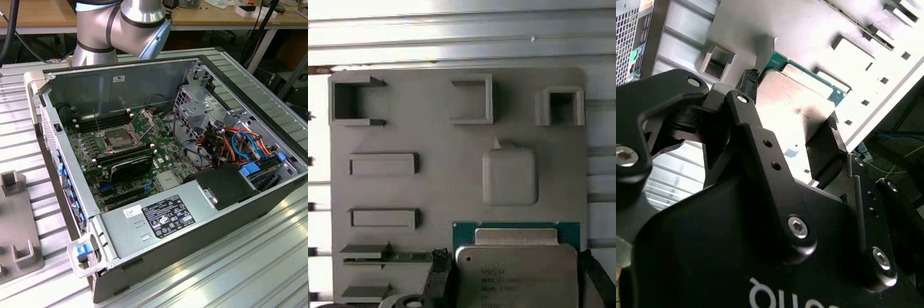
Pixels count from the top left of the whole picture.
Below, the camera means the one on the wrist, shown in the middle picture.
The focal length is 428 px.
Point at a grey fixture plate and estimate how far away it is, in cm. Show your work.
Location: (416, 138)
Endpoints: (332, 186), (586, 181)
Size in pixels = √((586 − 332)² + (186 − 181)²) = 254 px
Physical size ≈ 21.7 cm
Depth = focal length × physical size / size in pixels = 428 × 21.7 / 254 = 36.6 cm
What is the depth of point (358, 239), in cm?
36.4
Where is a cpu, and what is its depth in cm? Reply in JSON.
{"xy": [517, 297], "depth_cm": 14.9}
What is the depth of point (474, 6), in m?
0.367
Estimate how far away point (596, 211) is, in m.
0.365
